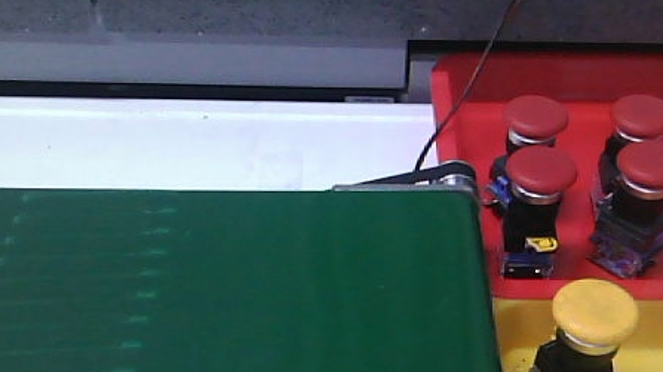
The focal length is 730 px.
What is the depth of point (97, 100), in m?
0.58
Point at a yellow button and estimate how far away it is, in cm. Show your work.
Position in the image: (595, 311)
Edges: (552, 306), (637, 319)
Size in pixels = √((637 − 552)² + (319 − 306)²) = 86 px
True size ≈ 3.6 cm
Distance = focal length × true size / size in pixels = 730 × 3.6 / 86 = 30.6 cm
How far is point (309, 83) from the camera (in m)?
0.58
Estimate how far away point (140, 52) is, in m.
0.56
